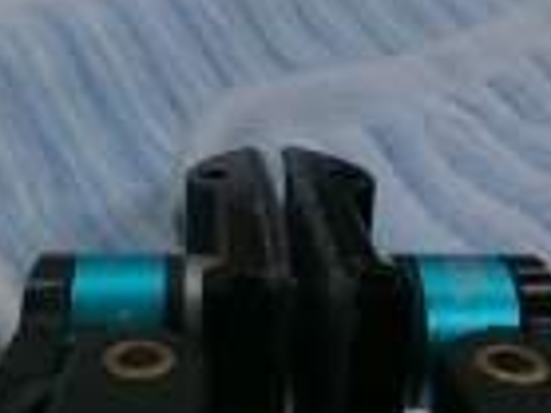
(1) Kindly provide the distance between pixel (x=477, y=89) and pixel (x=112, y=403).
a) 16 cm
b) 8 cm
c) 33 cm
Solution: a
(2) Along the viewing direction, how far away is pixel (x=438, y=367)?
a) 8 cm
b) 13 cm
Solution: a
(3) Need depth of pixel (x=453, y=264) from the camera.
a) 9 cm
b) 2 cm
c) 4 cm
Solution: a
